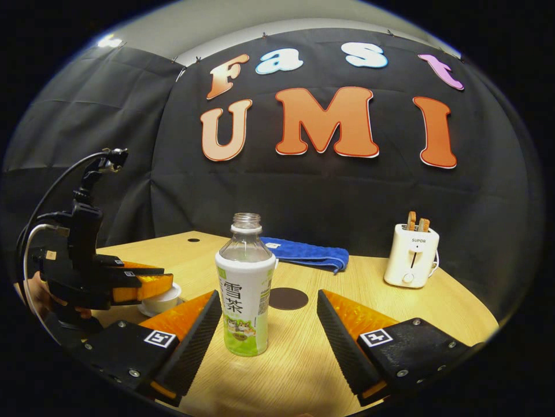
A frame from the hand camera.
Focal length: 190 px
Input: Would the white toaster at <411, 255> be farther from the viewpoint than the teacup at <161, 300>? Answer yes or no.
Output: Yes
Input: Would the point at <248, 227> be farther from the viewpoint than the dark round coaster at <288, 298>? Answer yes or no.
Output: No
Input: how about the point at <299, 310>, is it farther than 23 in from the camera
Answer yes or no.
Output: No
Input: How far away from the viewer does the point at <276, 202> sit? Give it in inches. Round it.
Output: Around 25 in.
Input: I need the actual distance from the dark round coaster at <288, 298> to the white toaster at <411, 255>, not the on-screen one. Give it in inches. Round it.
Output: I get 11 in.
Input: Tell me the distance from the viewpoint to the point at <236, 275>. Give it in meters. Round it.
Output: 0.13 m.
